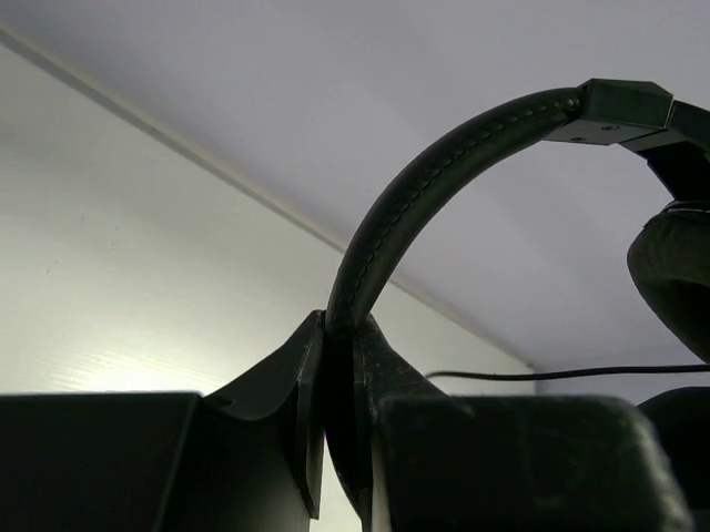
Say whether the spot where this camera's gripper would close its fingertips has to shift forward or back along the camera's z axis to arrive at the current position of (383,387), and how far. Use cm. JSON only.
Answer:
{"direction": "back", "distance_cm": 6.8}

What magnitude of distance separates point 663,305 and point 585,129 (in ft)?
0.273

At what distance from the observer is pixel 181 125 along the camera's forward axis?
0.490 m

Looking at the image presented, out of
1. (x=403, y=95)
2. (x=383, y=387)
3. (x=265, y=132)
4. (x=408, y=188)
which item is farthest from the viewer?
(x=265, y=132)

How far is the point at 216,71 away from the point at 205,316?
249 millimetres

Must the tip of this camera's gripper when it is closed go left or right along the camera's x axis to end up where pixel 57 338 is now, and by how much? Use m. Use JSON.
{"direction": "left", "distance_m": 0.247}

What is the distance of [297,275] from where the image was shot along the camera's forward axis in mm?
574

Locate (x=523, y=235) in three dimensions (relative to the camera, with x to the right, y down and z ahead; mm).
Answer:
(225, -50, 590)

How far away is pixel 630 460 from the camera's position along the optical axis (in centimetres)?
3.2

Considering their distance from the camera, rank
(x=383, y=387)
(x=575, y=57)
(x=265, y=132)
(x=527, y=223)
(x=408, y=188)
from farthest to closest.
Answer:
(x=527, y=223) → (x=265, y=132) → (x=575, y=57) → (x=408, y=188) → (x=383, y=387)

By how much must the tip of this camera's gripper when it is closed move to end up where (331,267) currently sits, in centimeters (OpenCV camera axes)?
(-3.3, -2.3, 47.4)

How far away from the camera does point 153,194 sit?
0.464 meters

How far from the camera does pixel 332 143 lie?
48.8 cm

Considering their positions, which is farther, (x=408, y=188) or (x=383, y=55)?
(x=383, y=55)

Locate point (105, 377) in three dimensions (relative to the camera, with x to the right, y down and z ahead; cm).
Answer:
(-22.1, 9.2, 37.7)

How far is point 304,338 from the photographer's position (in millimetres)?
113

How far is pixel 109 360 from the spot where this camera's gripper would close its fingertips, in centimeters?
32.4

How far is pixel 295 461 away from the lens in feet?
0.226

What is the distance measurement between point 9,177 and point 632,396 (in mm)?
991

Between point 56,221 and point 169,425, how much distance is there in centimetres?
44.3

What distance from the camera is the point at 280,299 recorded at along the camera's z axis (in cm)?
53.9

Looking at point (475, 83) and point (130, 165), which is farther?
point (130, 165)

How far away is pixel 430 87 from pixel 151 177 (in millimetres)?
308

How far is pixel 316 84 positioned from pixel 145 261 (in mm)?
245

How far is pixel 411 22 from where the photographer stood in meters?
0.361

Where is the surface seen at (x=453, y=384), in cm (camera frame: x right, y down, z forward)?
(16.3, 19.2, 74.4)

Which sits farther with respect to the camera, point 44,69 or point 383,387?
point 44,69
